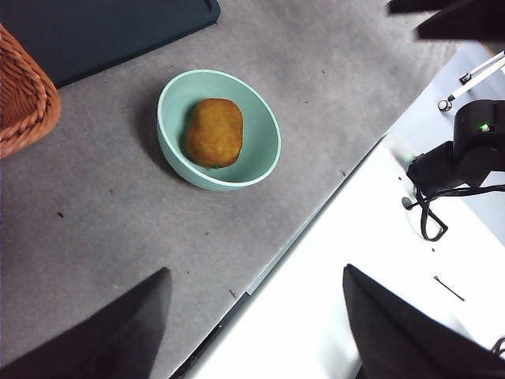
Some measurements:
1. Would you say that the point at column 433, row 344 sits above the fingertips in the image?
No.
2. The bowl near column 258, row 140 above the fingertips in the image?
Yes.
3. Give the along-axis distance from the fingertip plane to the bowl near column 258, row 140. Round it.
0.26m.
